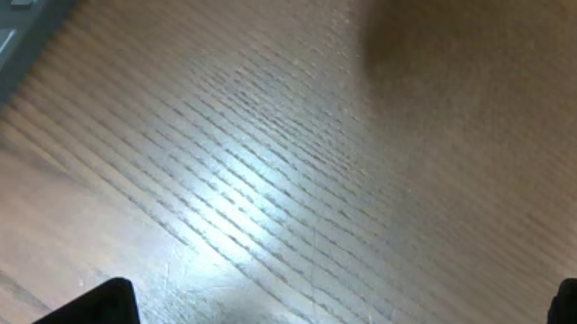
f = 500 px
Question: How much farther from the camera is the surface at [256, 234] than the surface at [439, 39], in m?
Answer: 0.034 m

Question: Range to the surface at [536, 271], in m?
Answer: 0.215 m

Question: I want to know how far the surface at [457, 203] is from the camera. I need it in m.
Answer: 0.214 m

